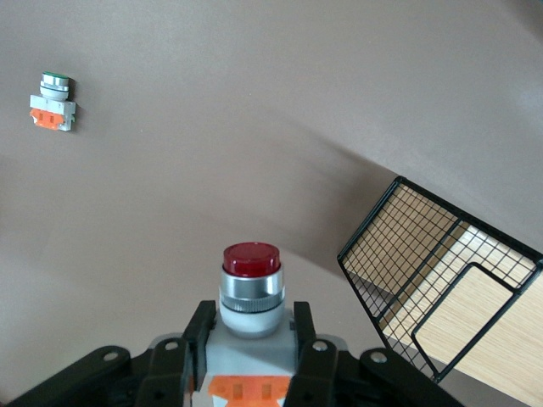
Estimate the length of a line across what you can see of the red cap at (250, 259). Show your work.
Physical size ~ 2.2 cm
Edges: (224, 259), (279, 259)
Size in pixels = 279 - 224 = 55 px
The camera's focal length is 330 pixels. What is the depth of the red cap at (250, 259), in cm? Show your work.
Depth = focal length * physical size / size in pixels = 330 * 2.2 / 55 = 13.2 cm
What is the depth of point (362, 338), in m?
0.572
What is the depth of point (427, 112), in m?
0.447
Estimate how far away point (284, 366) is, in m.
0.130
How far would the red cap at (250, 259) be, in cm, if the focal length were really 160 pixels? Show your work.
Depth = focal length * physical size / size in pixels = 160 * 2.2 / 55 = 6.4 cm
